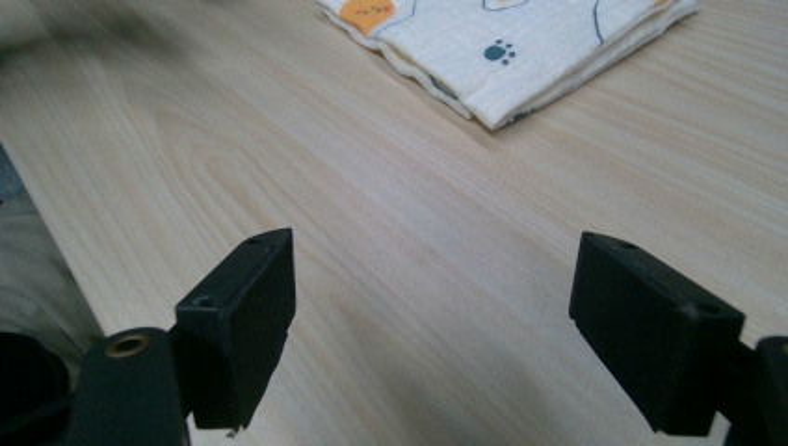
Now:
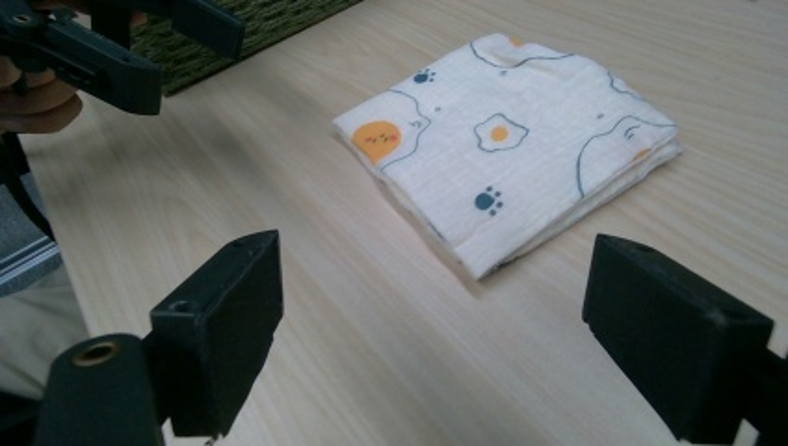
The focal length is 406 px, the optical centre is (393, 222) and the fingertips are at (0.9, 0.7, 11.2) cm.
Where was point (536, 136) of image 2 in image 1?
out of view
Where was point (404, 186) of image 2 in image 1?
[403, 46]
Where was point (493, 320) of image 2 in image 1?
[512, 170]
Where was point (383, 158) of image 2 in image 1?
[377, 26]
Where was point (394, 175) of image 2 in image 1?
[392, 36]
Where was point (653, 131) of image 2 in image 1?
out of view
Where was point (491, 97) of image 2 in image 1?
out of view
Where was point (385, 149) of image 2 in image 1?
[378, 19]
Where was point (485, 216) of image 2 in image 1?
[498, 66]
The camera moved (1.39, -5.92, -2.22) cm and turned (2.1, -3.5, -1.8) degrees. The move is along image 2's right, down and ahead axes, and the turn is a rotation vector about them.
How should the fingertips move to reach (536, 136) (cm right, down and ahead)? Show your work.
In image 1: out of view, so can't triangulate
Depth by eye ≈ 22.8 cm
Right of the camera = (x − centre x) × depth ÷ focal length = (536 − 393) × 22.8 ÷ 406 = 8.0 cm
Down from the camera = (y − centre y) × depth ÷ focal length = (136 − 222) × 22.8 ÷ 406 = -4.8 cm
From the fingertips = (right, down, depth) − fingertips = (8.0, -4.8, 22.8) − (0.9, 0.7, 11.2) = (7.1, -5.5, 11.6) cm
Would closing now pinch that exact spot? no
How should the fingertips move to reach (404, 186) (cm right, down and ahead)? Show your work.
In image 1: (403, 46)
Lens distortion: small
Without the rotation = (403, 46) rotated by (-2.1, 3.5, 1.8) degrees = (433, 64)
Disparity in y = 64 − 186 = -122 px
Pixels from centre = 64 − 222 = -158 px
Depth = (focal length × move down − pixels from centre × move ahead) ÷ disparity = (406 × (-5.92) − (-158) × (-2.22)) ÷ (-122) = (-2403.52 − 350.76) ÷ (-122) = -2754.28 ÷ (-122) = 22.6 cm
Right of the camera = (x − centre x) × depth ÷ focal length = (404 − 393) × 22.6 ÷ 406 = 0.6 cm
Down from the camera = (y − centre y) × depth ÷ focal length = (186 − 222) × 22.6 ÷ 406 = -2.0 cm
From the fingertips = (right, down, depth) − fingertips = (0.6, -2.0, 22.6) − (0.9, 0.7, 11.2) = (-0.3, -2.7, 11.4) cm
Would closing now pinch that exact spot? no
